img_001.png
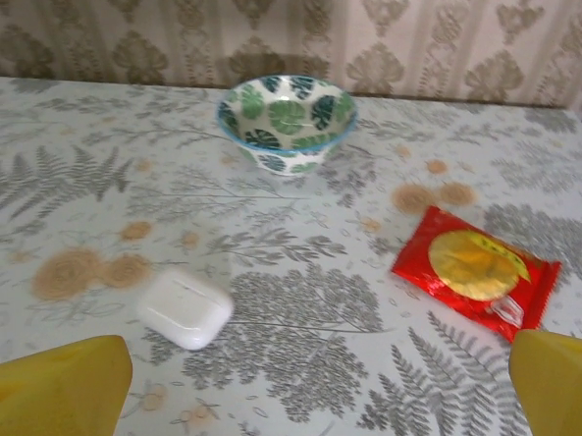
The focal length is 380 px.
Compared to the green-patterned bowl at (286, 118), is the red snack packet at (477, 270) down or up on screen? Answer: down
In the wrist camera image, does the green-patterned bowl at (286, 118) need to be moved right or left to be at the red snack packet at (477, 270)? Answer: right
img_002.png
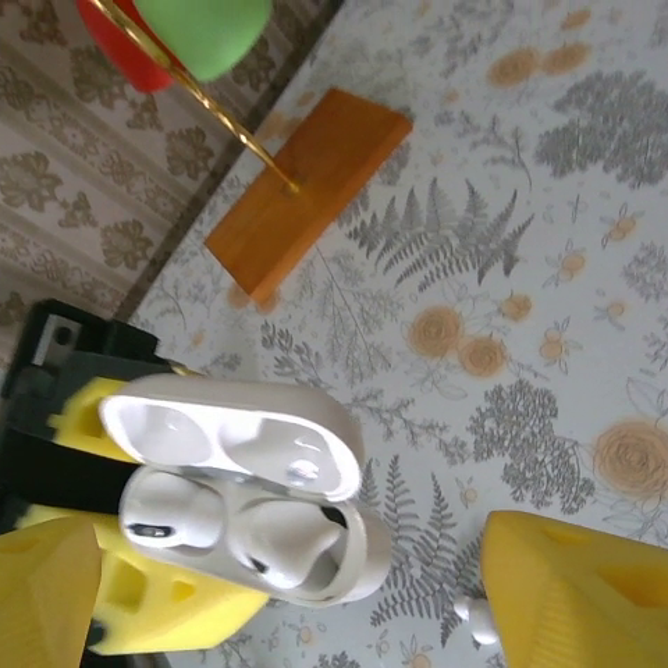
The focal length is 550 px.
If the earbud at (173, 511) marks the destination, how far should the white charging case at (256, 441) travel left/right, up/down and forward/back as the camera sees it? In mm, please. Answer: left 17 / down 15 / forward 5
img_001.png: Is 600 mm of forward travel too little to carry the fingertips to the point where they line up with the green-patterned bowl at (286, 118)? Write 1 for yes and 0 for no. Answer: 0
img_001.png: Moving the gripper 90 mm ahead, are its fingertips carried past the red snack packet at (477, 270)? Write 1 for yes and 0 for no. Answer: 0
